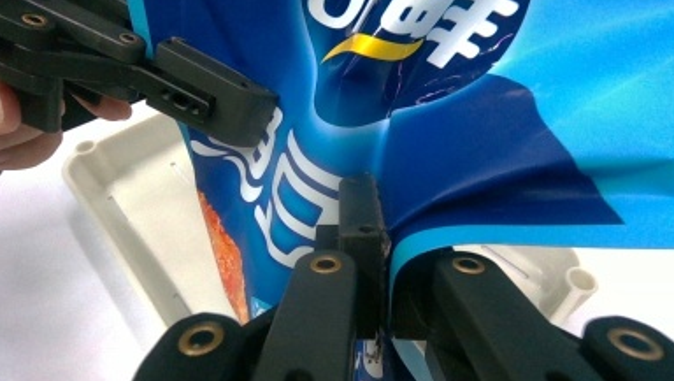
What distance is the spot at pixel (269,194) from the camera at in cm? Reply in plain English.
14.9 centimeters from the camera.
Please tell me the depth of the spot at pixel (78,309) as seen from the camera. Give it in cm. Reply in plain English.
Its depth is about 24.3 centimeters.
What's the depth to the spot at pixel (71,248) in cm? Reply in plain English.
Depth: 27.5 centimeters.
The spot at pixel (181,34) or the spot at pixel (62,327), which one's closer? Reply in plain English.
The closer one is the spot at pixel (181,34).
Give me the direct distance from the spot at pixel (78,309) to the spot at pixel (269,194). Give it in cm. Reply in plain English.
Roughly 18.6 centimeters.
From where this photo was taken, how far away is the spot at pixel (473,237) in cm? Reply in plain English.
Approximately 7.7 centimeters.
